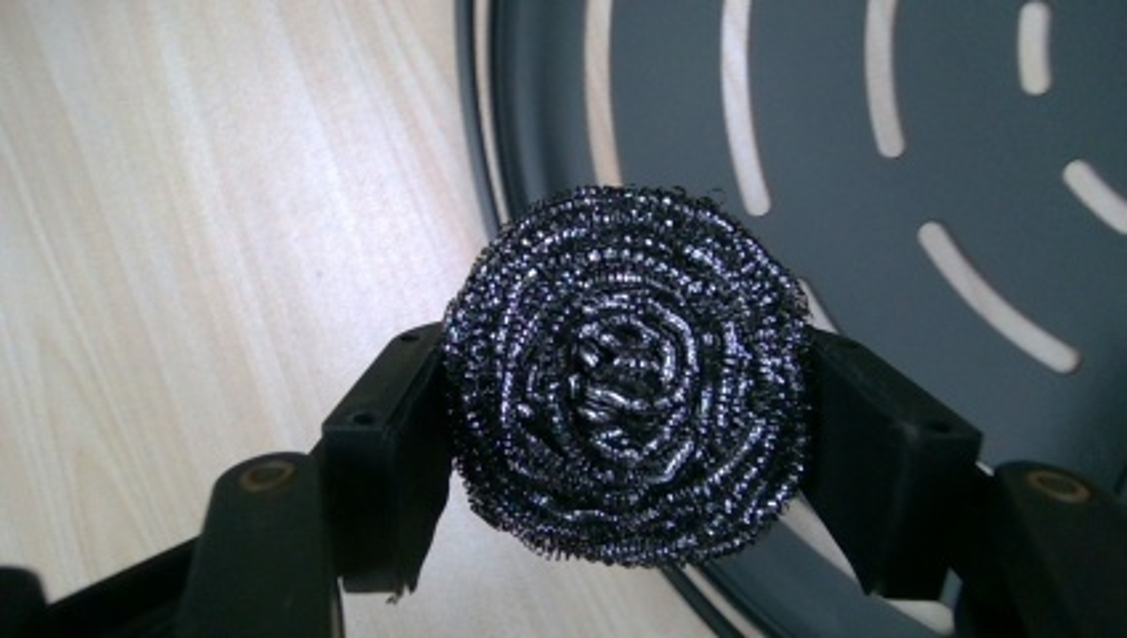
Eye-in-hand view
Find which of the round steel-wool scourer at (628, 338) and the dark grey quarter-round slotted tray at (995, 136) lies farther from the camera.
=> The dark grey quarter-round slotted tray.
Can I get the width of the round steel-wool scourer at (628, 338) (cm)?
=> 5 centimeters.
